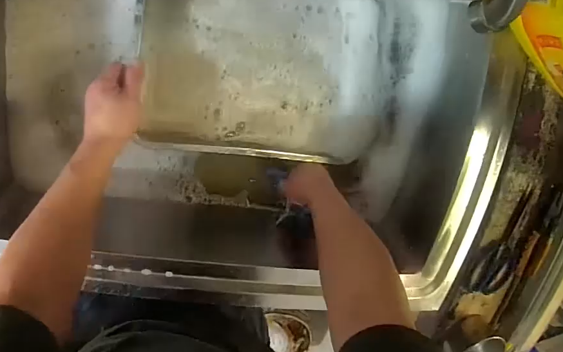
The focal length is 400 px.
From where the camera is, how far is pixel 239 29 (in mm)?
530

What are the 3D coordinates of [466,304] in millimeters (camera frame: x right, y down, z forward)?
(361, 216, 654)

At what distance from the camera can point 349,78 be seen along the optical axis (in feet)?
2.012

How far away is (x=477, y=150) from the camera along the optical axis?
1.697 ft

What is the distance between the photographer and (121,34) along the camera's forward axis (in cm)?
51.3

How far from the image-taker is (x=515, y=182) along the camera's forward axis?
546 mm

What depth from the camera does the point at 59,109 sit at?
530 mm

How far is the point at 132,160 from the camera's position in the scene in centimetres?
60.1

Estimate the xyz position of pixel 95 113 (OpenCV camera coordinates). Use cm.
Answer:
(-20.9, -7.5, 41.7)

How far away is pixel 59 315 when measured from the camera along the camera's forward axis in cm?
31.7

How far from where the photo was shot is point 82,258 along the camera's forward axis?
371 mm

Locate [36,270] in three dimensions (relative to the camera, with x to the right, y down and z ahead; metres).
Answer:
(-0.221, 0.088, 0.308)
